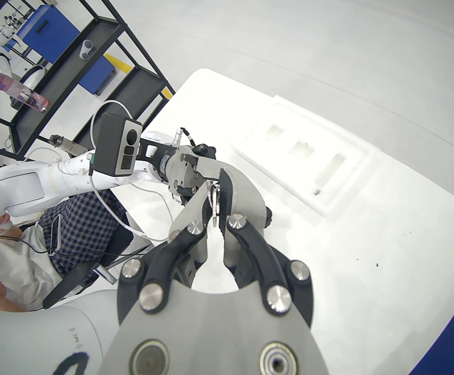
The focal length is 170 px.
In the real world, how long is the white foam tray at (317, 160)? Use millimeters.
307 millimetres
Not the length, the width: how wide is the white foam tray at (317, 160)? Use millimeters.
215 millimetres
How far away from the viewer does the white foam tray at (317, 160) sit? Use millimeters.
430 millimetres
